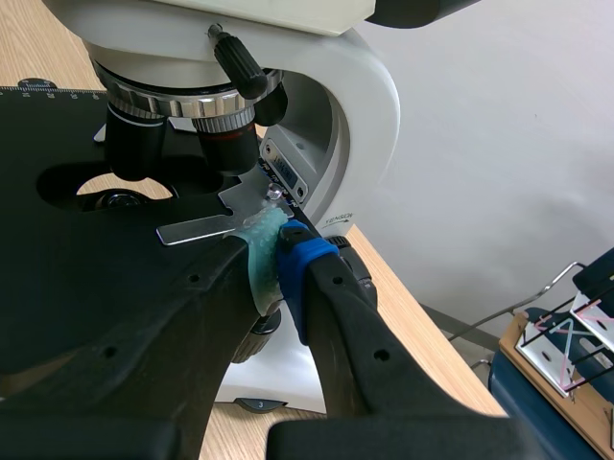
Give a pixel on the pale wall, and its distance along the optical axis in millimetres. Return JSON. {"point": [499, 144], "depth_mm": 1105}
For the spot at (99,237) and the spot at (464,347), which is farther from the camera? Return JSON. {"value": "spot at (464,347)"}
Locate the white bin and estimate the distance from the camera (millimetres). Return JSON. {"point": null, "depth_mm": null}
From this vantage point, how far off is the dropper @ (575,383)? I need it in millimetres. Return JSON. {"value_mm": null}
